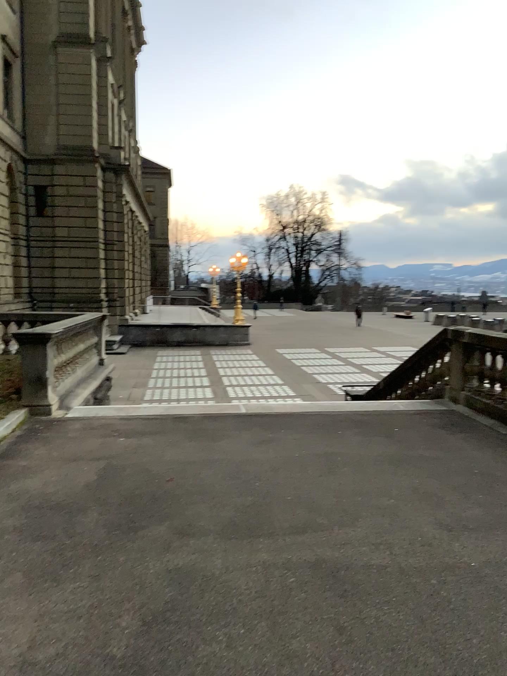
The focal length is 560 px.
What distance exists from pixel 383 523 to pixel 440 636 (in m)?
1.27

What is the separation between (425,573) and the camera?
10.6 feet

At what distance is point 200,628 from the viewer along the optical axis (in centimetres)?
268

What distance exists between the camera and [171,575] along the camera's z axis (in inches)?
124

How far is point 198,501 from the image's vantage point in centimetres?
426

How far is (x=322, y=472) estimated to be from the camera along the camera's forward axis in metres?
4.95

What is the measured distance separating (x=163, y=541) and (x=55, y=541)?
26.9 inches

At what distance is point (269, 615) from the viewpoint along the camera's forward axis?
110 inches

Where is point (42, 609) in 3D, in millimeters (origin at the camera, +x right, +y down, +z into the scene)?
(-1050, 1396, 2801)

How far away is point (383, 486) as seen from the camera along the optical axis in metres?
4.64

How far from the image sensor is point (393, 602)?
9.61 ft

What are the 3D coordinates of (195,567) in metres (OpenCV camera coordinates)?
(-0.33, 1.38, 3.26)

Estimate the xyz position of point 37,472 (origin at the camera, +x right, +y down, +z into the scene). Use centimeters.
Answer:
(-184, 122, 480)

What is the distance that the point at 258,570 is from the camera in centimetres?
324
